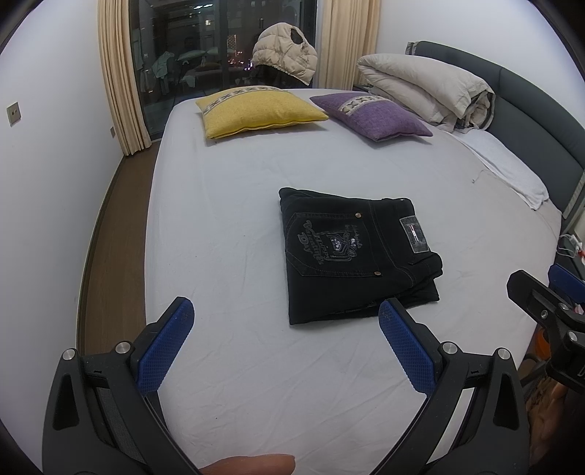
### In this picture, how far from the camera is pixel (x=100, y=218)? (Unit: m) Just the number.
1.20

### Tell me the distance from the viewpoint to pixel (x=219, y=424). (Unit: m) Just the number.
0.16

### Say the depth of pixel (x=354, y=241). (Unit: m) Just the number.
0.30

